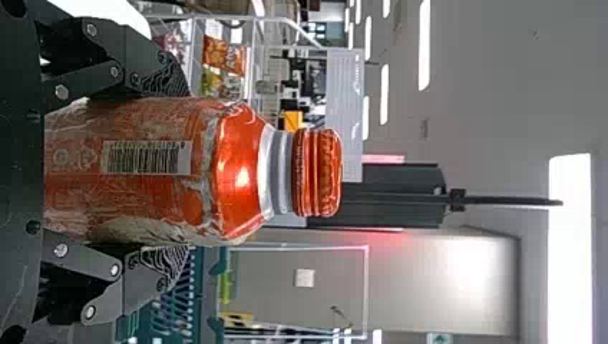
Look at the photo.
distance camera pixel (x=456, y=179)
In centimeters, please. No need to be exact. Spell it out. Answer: three hundred seventeen centimetres
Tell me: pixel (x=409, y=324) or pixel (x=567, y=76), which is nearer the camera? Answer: pixel (x=567, y=76)
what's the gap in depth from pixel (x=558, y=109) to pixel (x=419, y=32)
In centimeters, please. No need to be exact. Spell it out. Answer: two hundred seventy-five centimetres
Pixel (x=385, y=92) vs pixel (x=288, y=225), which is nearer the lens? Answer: pixel (x=288, y=225)
